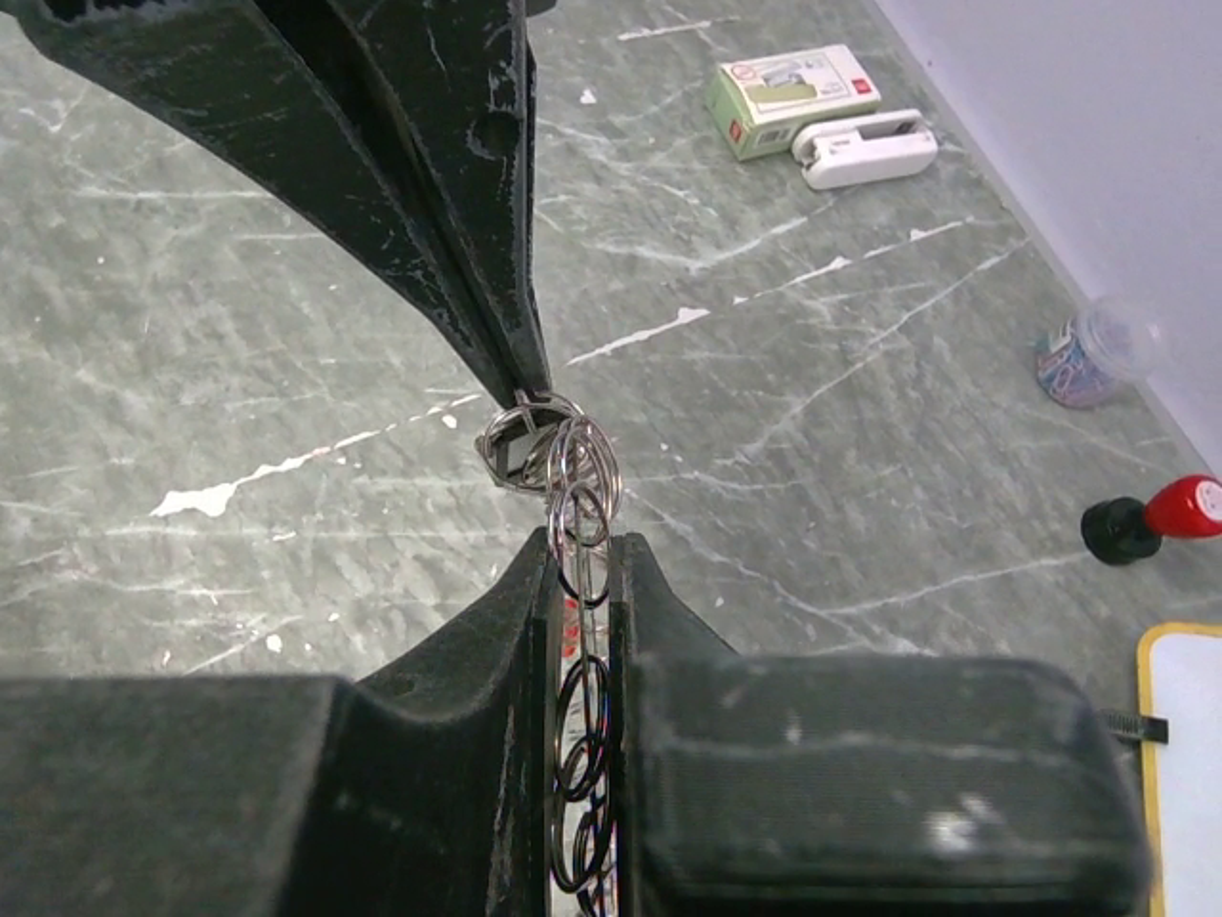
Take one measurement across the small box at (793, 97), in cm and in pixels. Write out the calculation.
True size ≈ 11.7 cm
Endpoints: (715, 116), (872, 80)
Size in the image = √((872 - 715)² + (116 - 80)²) = 161 px
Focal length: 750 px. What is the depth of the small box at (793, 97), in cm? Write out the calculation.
Distance from the camera = focal length · true size / size in the image = 750 · 11.7 / 161 = 54.5 cm
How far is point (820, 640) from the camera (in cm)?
41.4
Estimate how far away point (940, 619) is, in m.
0.434
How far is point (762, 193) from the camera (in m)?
0.519
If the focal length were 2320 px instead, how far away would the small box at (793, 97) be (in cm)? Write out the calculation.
Distance from the camera = focal length · true size / size in the image = 2320 · 11.7 / 161 = 168.6 cm
